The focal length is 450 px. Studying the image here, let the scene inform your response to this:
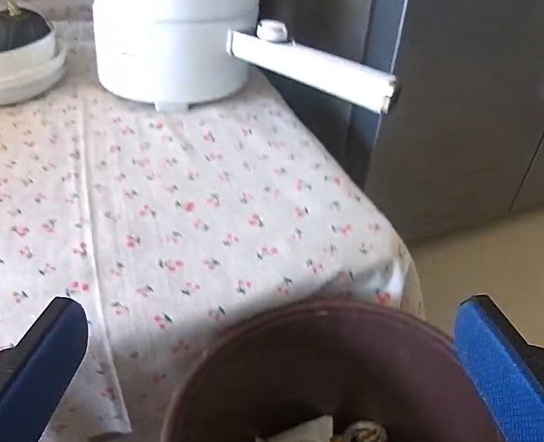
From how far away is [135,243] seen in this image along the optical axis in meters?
0.355

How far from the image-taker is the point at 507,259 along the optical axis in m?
0.815

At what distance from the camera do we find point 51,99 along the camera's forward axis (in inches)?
20.82

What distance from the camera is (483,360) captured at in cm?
9.4

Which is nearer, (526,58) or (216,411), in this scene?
(216,411)

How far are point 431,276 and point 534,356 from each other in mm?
730

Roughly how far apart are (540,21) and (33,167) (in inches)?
27.98

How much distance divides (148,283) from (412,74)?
40.7cm

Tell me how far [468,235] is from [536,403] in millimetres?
856

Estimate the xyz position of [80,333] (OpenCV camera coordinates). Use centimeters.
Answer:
(-5.0, 3.0, 10.7)

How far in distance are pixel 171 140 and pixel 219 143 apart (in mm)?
54

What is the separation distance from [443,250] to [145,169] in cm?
60.4

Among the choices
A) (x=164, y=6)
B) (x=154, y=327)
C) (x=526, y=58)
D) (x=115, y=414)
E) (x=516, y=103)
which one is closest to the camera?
(x=154, y=327)

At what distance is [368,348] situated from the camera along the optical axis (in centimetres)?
38.6

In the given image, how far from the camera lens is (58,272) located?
318mm

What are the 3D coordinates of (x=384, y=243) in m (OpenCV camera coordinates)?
(0.100, 0.021, 0.390)

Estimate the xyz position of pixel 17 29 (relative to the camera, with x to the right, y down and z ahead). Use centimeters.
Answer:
(-33.8, -24.3, 47.7)

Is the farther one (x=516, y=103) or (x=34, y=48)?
(x=516, y=103)

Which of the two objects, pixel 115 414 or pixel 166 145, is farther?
pixel 166 145

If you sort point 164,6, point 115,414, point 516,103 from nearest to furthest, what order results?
1. point 115,414
2. point 164,6
3. point 516,103

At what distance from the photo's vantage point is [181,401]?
0.946 ft

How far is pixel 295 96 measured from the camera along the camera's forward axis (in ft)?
2.594

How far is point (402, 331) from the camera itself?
36.2 cm
